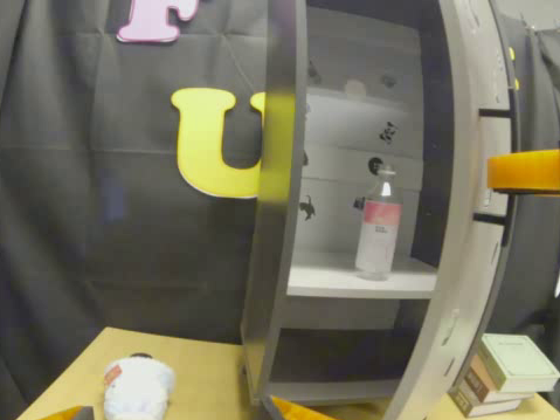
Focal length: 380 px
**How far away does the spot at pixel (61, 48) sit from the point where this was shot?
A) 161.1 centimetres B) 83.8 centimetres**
B

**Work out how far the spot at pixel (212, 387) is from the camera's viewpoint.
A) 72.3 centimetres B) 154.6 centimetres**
A

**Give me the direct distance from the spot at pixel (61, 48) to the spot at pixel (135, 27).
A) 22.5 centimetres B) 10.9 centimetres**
A

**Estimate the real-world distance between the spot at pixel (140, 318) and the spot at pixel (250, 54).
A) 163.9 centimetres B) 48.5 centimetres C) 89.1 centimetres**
C

